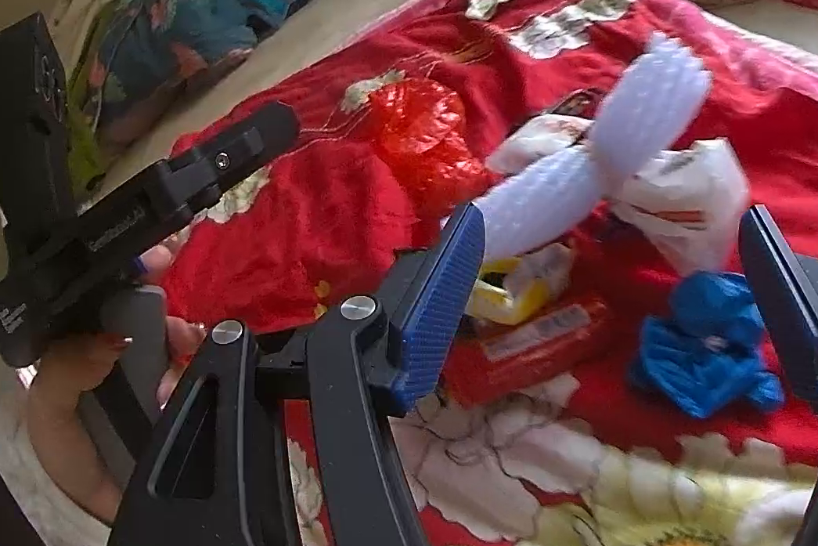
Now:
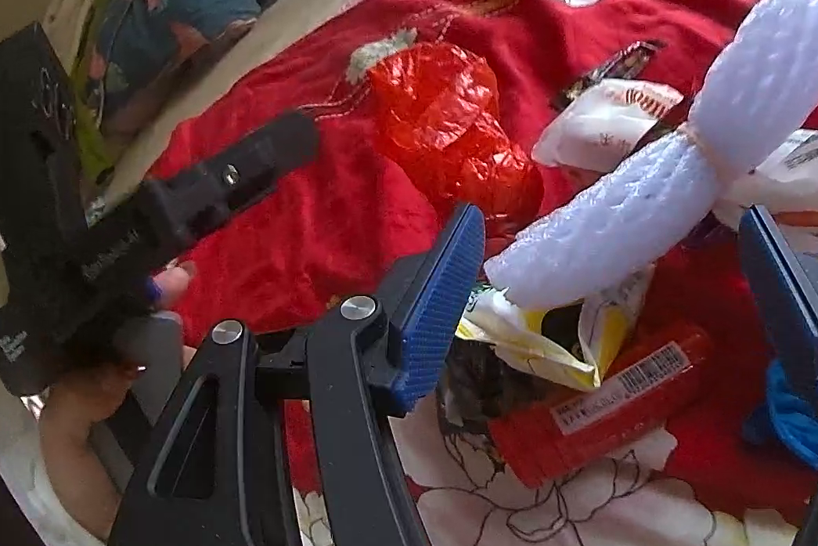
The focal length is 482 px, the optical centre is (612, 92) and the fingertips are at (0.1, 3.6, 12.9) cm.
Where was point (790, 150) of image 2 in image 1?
[664, 163]
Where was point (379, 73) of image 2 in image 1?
[377, 97]
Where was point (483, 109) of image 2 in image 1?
[452, 129]
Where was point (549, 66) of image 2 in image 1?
[511, 106]
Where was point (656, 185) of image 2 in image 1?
[557, 176]
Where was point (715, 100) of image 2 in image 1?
[604, 124]
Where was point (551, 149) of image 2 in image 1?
[499, 160]
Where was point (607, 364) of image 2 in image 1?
[527, 314]
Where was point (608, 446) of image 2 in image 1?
[525, 382]
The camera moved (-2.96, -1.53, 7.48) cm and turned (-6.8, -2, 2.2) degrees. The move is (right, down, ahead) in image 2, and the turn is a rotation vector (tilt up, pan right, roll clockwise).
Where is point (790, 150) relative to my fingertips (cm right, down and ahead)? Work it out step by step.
Match in image 1: (664, 163)
Lens distortion: too large to triangulate
Estimated depth ≈ 16.6 cm
Right of the camera ≈ 6.5 cm
Down from the camera ≈ 2.1 cm
Offset = (right, down, depth) - fingertips = (6.5, 2.1, 16.6) - (0.1, 3.6, 12.9) = (6.4, -1.5, 3.7) cm
If I closed now, would that point be between the fingertips? no
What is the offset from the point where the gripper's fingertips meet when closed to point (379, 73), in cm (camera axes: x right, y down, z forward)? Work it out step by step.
Match in image 1: (377, 97)
Lens distortion: too large to triangulate
Estimated depth ≈ 19.6 cm
Right of the camera ≈ -10.3 cm
Down from the camera ≈ -0.8 cm
Offset = (right, down, depth) - fingertips = (-10.3, -0.8, 19.6) - (0.1, 3.6, 12.9) = (-10.4, -4.4, 6.7) cm
If I closed now, would that point be between the fingertips? no
